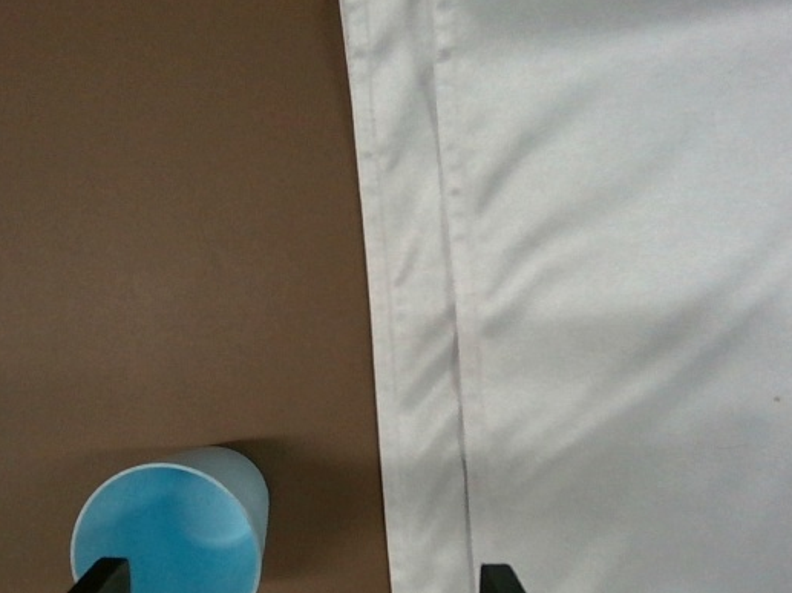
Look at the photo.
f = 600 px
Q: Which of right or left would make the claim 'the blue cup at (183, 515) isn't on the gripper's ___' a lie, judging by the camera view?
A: left
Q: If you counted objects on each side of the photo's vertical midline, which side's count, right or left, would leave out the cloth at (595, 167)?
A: left
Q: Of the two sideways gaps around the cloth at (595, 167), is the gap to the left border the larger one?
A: yes
